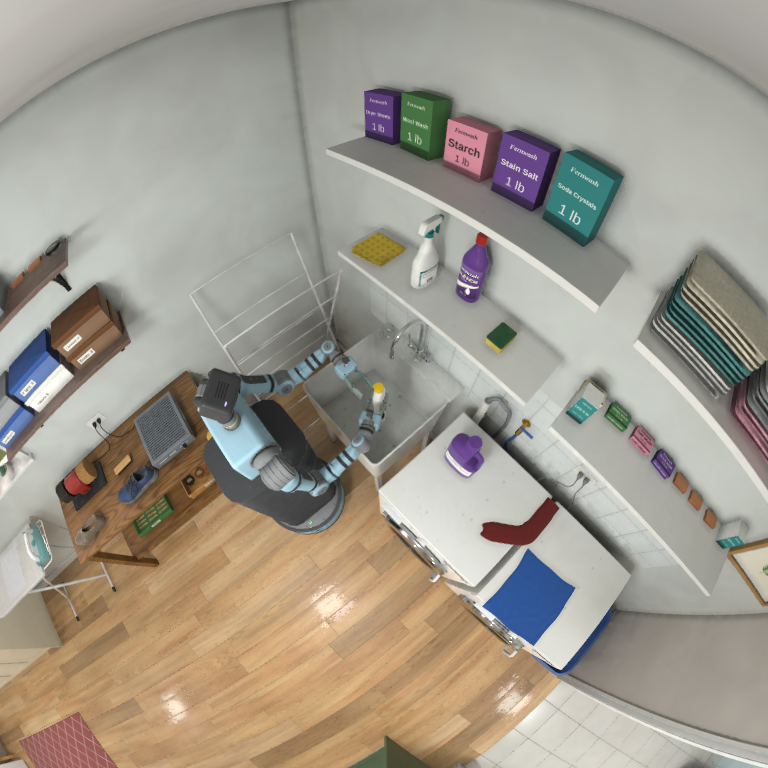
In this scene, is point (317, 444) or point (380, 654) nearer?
point (380, 654)

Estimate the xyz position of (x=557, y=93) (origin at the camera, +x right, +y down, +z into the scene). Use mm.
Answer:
(385, -645, 493)

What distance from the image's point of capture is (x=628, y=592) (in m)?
1.44

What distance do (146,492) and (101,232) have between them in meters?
1.27

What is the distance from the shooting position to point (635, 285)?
0.67m

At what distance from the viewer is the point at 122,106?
646 mm

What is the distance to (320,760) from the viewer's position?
49.47 inches

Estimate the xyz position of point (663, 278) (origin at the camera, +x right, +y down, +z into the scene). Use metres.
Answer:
(0.659, -0.249, 0.589)

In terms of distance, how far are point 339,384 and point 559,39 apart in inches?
71.12

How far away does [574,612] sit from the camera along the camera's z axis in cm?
112.2

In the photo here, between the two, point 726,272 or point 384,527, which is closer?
point 726,272

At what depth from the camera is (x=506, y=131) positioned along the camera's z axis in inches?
26.16

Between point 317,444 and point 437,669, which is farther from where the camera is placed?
point 317,444

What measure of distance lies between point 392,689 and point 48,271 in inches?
108.95

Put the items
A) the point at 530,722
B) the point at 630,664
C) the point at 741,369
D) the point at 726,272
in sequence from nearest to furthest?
1. the point at 741,369
2. the point at 726,272
3. the point at 630,664
4. the point at 530,722

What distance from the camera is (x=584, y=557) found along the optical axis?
1244 mm

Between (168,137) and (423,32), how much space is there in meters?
0.97

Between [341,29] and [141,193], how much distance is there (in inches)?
37.77

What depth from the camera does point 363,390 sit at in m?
2.00

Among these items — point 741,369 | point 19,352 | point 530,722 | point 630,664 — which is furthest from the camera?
point 530,722

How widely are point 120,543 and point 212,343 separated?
187.7 centimetres

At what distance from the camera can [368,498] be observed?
87.53 inches

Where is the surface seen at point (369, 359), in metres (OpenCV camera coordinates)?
(-0.084, -0.142, 1.970)
